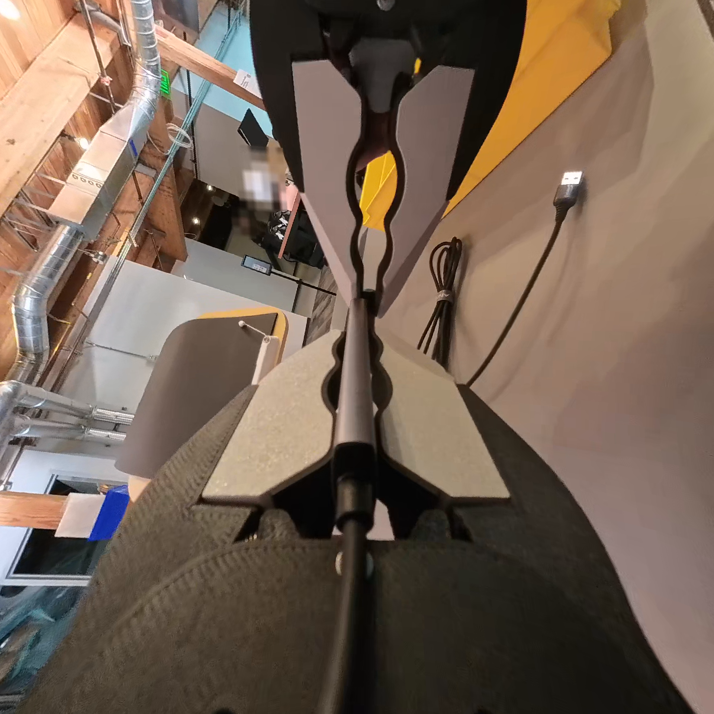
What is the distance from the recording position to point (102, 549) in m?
3.69

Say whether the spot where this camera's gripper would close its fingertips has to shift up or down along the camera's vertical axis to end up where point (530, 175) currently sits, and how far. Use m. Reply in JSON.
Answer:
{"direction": "up", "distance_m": 0.160}

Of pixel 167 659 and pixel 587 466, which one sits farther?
pixel 587 466

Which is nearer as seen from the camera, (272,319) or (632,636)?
(632,636)

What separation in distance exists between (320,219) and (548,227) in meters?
0.21

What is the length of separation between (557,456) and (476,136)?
18.8 centimetres

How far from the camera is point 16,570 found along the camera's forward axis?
9.610ft

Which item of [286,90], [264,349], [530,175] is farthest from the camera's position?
[264,349]

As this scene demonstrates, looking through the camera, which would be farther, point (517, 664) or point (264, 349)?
point (264, 349)

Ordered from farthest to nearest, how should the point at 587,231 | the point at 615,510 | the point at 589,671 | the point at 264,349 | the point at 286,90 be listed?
the point at 264,349 > the point at 587,231 > the point at 615,510 > the point at 286,90 > the point at 589,671

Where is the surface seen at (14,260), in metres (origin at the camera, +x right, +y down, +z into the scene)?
(-3.738, -1.049, 3.267)

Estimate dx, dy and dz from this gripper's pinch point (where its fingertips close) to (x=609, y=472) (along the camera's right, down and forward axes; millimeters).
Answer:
(139, 74, 23)

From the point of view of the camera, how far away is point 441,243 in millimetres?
380

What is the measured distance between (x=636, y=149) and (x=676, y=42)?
6.9cm

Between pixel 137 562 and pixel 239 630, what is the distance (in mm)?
25

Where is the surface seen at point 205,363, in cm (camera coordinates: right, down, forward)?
(-26.5, 1.1, 52.6)

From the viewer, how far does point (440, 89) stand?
0.350 feet

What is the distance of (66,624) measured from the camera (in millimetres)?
3707

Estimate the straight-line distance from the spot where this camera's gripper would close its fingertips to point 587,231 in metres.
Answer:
0.20

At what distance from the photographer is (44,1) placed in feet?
9.10

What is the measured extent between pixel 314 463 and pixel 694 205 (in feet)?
0.78

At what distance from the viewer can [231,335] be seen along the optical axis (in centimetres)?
53.0

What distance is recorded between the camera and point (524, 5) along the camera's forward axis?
95mm

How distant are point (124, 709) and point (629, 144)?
329 mm

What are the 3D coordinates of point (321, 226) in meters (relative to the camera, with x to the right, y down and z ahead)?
(-0.016, -0.058, 0.132)

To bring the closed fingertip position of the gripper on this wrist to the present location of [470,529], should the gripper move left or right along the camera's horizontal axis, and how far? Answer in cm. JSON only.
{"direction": "right", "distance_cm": 2.1}

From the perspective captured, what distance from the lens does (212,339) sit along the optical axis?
1.784ft
